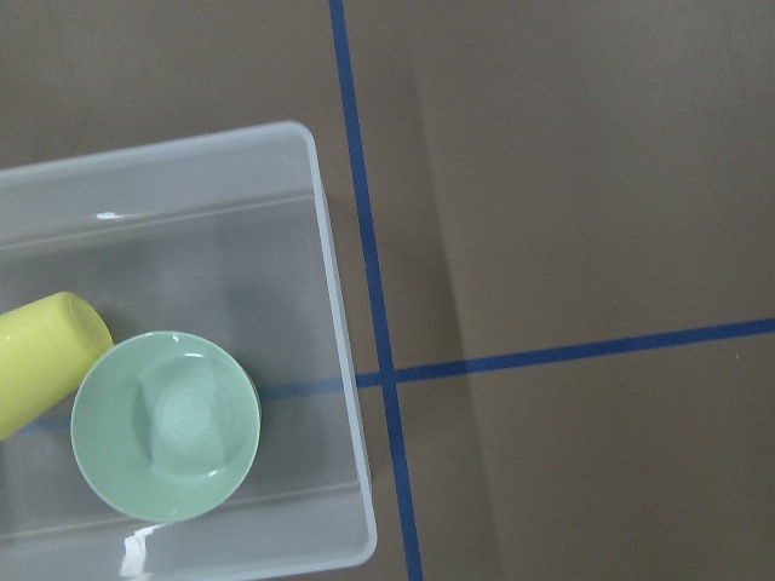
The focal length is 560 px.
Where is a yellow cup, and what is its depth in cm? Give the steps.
Position in the image: (55, 335)
Endpoints: (6, 314), (63, 398)
Apparent size = sqrt((63 - 6)^2 + (398 - 314)^2) = 102 px
Real size: about 6.3 cm
Depth = focal length * real size / apparent size = 560 * 6.3 / 102 = 34.6 cm
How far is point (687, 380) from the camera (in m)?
0.393
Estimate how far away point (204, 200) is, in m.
0.410
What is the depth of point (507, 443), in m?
0.395
